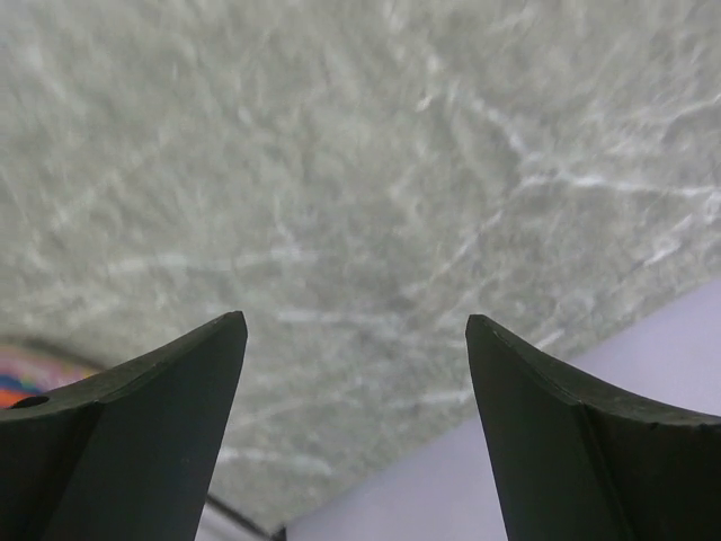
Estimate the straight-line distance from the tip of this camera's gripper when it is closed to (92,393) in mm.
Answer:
83

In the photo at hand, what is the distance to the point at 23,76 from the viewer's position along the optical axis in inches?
7.63

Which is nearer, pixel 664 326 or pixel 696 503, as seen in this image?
pixel 696 503

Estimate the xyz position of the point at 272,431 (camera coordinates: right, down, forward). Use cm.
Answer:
(-7.3, 12.4, 33.5)

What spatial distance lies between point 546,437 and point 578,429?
1.4 cm

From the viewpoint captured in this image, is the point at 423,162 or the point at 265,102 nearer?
the point at 265,102

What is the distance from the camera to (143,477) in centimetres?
8.5

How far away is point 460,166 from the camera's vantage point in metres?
0.265

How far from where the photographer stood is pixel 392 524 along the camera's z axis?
38.7cm

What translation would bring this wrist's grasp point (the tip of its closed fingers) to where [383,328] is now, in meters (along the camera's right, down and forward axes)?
(0.016, 0.024, 0.162)

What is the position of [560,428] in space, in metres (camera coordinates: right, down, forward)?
(0.033, 0.027, 0.075)

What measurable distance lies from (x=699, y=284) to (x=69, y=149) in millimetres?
460

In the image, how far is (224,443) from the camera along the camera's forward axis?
0.330m

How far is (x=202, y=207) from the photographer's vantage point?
0.241 m

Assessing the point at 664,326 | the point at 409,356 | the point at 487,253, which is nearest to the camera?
the point at 487,253

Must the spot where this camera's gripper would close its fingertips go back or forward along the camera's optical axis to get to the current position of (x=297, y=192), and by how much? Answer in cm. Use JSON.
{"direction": "forward", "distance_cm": 10.0}

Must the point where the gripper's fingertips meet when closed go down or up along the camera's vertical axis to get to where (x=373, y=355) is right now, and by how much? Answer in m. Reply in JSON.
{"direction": "down", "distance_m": 0.045}

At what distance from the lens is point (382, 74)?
229mm

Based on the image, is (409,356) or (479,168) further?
(409,356)

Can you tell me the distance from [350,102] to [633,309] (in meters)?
0.293

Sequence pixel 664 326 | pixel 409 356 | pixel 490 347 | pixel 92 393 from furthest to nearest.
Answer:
pixel 664 326, pixel 409 356, pixel 490 347, pixel 92 393

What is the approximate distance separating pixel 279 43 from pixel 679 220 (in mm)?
309

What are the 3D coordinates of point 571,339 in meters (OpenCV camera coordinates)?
(0.168, 0.060, 0.366)

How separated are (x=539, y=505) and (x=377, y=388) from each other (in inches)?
10.22

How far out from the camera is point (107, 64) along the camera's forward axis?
199mm

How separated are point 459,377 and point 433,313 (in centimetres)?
7.2

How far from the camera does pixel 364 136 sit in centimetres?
24.3
